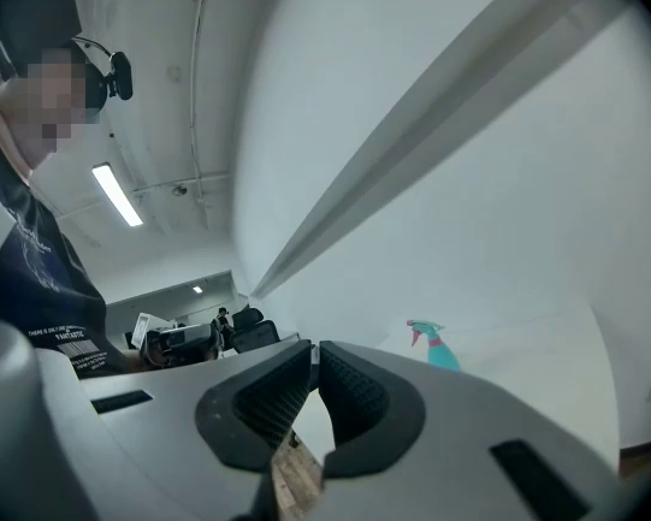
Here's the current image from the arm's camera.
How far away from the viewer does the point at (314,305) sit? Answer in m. 1.45 m from the camera.
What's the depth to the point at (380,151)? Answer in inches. 23 in.
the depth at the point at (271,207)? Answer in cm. I'd estimate 123 cm.
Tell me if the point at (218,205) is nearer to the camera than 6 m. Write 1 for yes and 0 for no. 1
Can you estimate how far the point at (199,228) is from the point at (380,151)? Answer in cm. Somewhere around 390 cm.
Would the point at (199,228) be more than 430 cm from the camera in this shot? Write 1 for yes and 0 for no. 0
